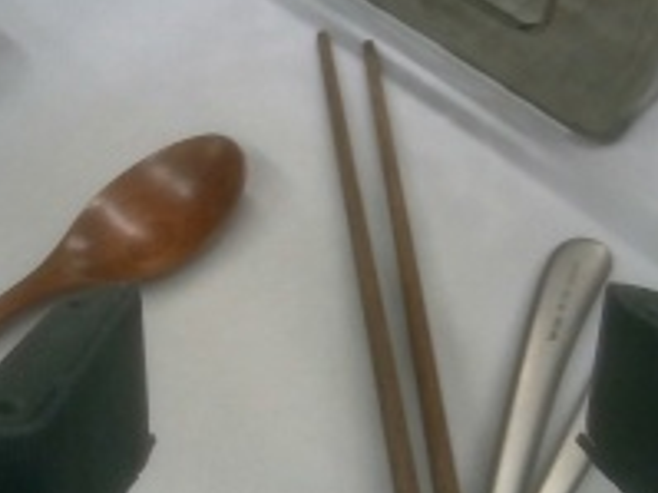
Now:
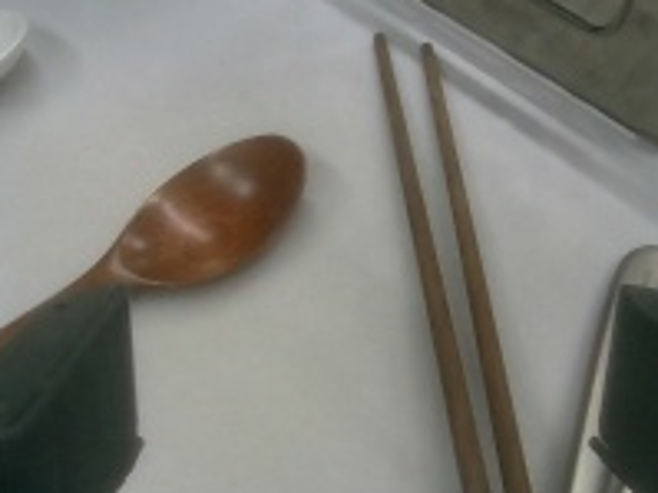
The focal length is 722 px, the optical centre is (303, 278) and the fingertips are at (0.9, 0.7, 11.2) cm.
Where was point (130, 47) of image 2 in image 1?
[78, 47]
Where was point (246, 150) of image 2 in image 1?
[188, 150]
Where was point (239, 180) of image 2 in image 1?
[181, 179]
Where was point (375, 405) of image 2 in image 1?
[310, 397]
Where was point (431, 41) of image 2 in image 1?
[373, 38]
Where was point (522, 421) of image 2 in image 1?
[450, 411]
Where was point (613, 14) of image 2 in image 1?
[541, 13]
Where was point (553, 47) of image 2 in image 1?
[490, 45]
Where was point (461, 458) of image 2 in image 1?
[391, 447]
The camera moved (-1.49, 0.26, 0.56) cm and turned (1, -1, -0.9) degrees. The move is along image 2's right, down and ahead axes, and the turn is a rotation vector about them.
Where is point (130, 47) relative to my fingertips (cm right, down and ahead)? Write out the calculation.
In image 1: (78, 47)
Lens distortion: small
With the camera's turn undone = (78, 47) rotated by (-1, 1, 0.9) degrees = (96, 59)
Shift in x = 96 - 130 = -34 px
Pixels from centre = 96 - 303 = -207 px
Depth = (focal length * move right - pixels from centre * move ahead) / shift = (722 * (-1.49) - (-207) * 0.56) / (-34) = (-1075.78 - (-115.92)) / (-34) = -959.86 / (-34) = 28.2 cm
Right of the camera = (x - centre x) * depth / focal length = (130 - 303) * 28.2 / 722 = -6.8 cm
Down from the camera = (y - centre y) * depth / focal length = (47 - 278) * 28.2 / 722 = -9.0 cm
From the fingertips = (right, down, depth) - fingertips = (-6.8, -9.0, 28.2) - (0.9, 0.7, 11.2) = (-7.7, -9.7, 17.0) cm
Between the fingers? no
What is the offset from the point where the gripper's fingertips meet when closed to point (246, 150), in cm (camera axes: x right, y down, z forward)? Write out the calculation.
In image 1: (188, 150)
Lens distortion: small
With the camera's turn undone = (188, 150) rotated by (-1, 1, 0.9) degrees = (203, 162)
Shift in x = 203 - 246 = -43 px
Pixels from centre = 203 - 303 = -100 px
Depth = (focal length * move right - pixels from centre * move ahead) / shift = (722 * (-1.49) - (-100) * 0.56) / (-43) = (-1075.78 - (-56)) / (-43) = -1019.78 / (-43) = 23.7 cm
Right of the camera = (x - centre x) * depth / focal length = (246 - 303) * 23.7 / 722 = -1.9 cm
Down from the camera = (y - centre y) * depth / focal length = (150 - 278) * 23.7 / 722 = -4.2 cm
From the fingertips = (right, down, depth) - fingertips = (-1.9, -4.2, 23.7) - (0.9, 0.7, 11.2) = (-2.8, -4.9, 12.5) cm
Between the fingers? no
